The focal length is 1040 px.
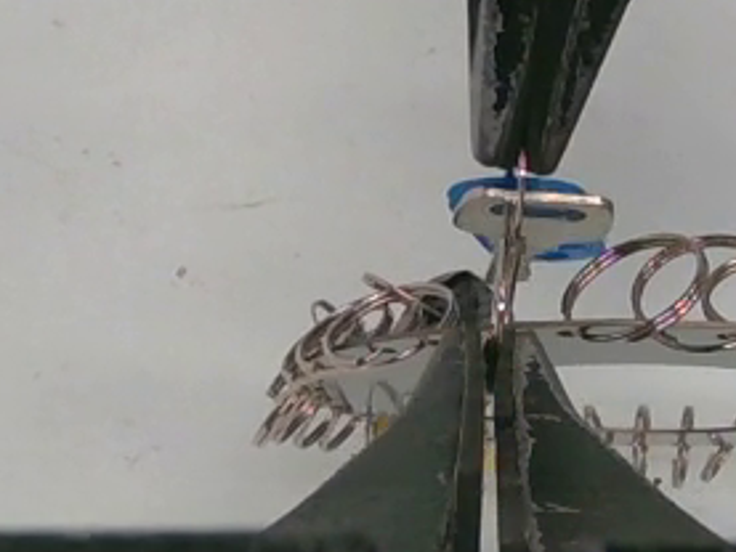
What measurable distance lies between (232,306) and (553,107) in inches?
10.63

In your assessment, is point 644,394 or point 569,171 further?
point 569,171

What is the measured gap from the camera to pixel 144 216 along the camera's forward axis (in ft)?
1.372

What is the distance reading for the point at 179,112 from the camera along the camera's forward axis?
42.7 centimetres

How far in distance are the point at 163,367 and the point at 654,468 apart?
18.2 centimetres

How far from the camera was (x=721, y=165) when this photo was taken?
349 mm

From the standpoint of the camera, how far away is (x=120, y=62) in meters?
0.443

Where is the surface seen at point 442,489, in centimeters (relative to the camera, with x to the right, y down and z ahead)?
(0.7, 1.8, 8.9)

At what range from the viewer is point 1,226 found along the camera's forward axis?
438mm

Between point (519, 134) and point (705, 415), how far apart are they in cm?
21.6

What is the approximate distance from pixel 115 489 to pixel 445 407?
0.990 ft

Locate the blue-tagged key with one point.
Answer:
[527, 208]

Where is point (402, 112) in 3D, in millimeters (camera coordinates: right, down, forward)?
(14, -62, 395)

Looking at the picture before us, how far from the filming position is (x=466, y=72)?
391 millimetres

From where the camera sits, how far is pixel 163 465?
0.386m

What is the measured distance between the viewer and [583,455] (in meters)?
0.095

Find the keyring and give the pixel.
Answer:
(734,298)
